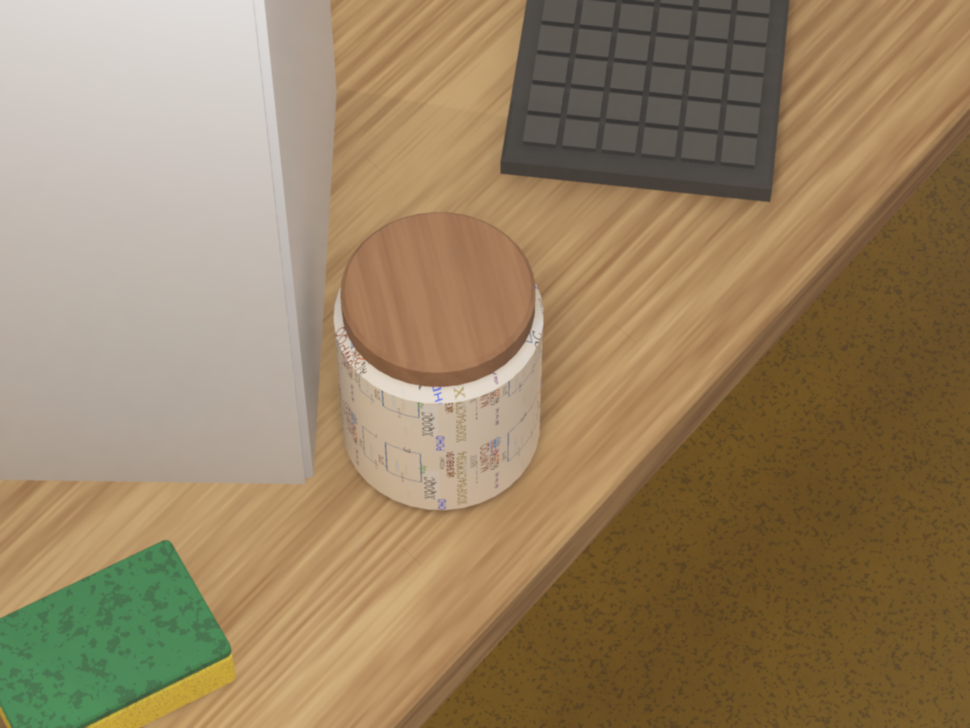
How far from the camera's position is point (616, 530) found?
1.90m

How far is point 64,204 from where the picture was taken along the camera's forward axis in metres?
1.03

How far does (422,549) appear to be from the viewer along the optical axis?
46.63 inches

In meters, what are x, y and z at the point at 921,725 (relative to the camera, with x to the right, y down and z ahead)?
(0.295, 0.244, 1.819)

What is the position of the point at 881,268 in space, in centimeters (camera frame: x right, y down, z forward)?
(29.8, -7.2, 202.7)

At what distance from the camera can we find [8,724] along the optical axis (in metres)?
1.12

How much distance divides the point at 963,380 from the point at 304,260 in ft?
3.09

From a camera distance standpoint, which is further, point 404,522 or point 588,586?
point 588,586

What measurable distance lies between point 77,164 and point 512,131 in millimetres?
332

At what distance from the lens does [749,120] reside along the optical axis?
1294 millimetres

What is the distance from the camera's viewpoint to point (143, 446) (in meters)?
1.18

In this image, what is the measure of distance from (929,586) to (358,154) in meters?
0.73

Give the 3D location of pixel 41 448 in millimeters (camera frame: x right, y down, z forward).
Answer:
(-194, 37, 1181)

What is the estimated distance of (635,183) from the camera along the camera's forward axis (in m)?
1.29

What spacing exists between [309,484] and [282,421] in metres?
0.05

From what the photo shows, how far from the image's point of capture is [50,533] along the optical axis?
1189 millimetres

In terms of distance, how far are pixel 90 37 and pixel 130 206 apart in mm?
100

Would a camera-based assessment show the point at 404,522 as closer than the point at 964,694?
Yes

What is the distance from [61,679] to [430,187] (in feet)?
1.04

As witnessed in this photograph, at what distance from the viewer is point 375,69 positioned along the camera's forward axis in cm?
133.4
